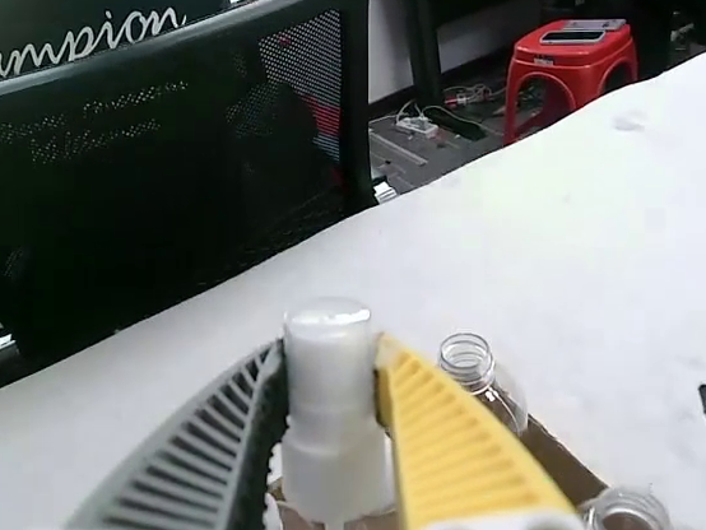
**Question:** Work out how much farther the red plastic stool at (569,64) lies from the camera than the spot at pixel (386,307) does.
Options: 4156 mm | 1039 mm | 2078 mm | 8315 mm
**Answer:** 1039 mm

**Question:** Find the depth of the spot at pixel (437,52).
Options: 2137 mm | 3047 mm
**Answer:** 2137 mm

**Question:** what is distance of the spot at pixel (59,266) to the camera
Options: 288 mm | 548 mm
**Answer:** 548 mm

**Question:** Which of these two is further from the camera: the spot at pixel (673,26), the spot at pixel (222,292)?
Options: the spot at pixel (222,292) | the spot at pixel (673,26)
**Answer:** the spot at pixel (673,26)

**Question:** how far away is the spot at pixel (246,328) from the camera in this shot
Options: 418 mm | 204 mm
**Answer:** 418 mm

